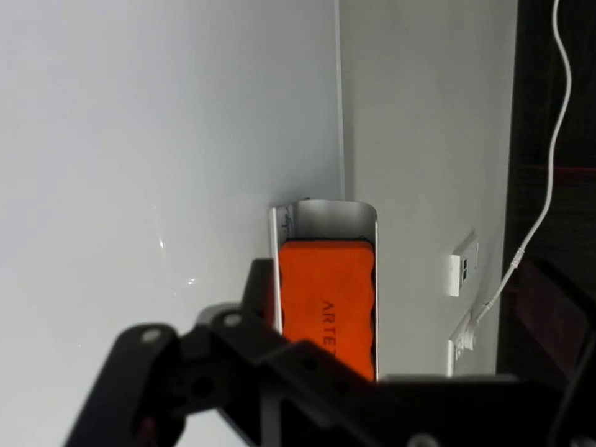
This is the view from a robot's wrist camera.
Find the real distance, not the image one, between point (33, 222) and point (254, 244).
Just about 13.2 centimetres.
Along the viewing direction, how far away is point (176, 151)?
I'd estimate 23.4 centimetres.
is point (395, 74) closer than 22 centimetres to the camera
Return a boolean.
False
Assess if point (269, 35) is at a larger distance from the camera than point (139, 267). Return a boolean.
True
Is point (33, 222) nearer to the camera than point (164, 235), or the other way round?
Point (33, 222) sits closer.
